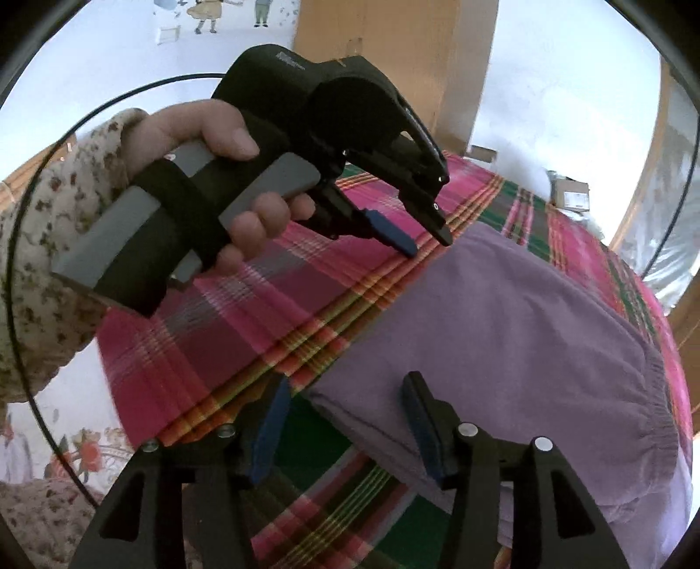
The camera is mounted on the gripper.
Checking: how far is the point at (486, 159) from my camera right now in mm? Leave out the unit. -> 1094
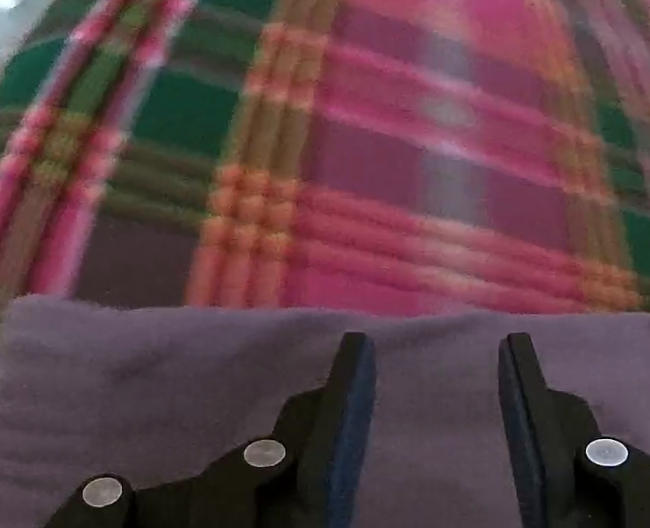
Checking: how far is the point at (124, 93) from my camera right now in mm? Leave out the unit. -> 183
